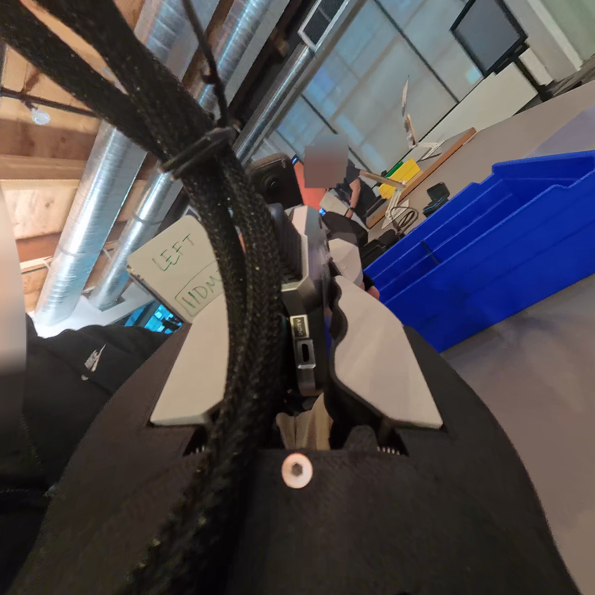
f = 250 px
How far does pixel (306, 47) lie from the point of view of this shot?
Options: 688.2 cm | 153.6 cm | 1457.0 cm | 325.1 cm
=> 325.1 cm
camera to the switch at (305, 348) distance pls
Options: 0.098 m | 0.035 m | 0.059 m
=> 0.098 m
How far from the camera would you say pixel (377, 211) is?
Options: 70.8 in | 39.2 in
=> 70.8 in
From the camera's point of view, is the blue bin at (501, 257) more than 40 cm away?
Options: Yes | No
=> No
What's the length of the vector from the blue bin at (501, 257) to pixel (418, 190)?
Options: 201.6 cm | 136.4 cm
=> 136.4 cm
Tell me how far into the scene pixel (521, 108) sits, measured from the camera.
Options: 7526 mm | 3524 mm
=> 3524 mm
